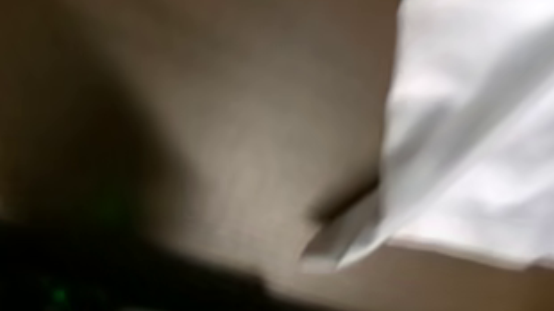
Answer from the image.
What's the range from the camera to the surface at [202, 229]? 28.0 centimeters.
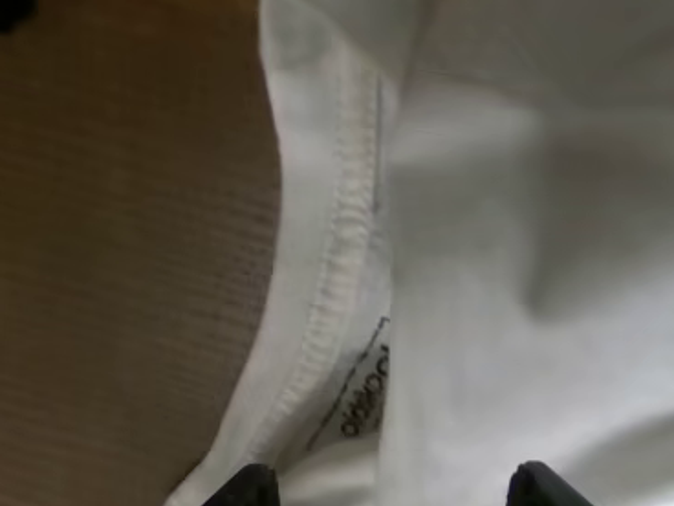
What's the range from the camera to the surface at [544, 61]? 10.3 centimeters.
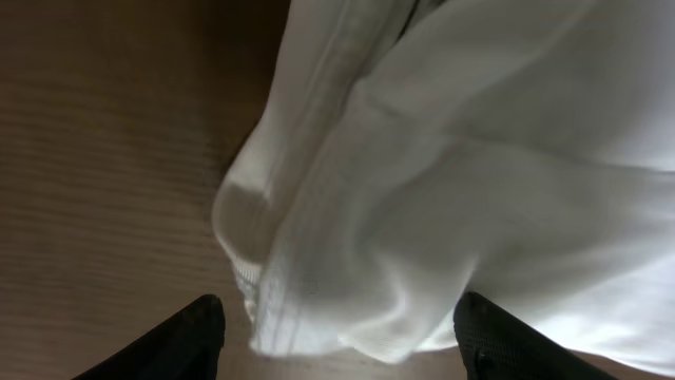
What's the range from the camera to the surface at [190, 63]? 8.3 centimeters.
